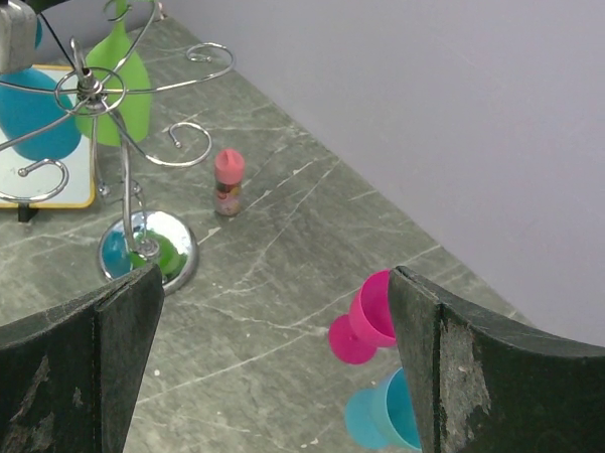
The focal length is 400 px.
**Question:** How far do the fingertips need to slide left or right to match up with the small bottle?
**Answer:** left by 3.3 inches

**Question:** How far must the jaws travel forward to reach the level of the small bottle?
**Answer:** 13.3 inches

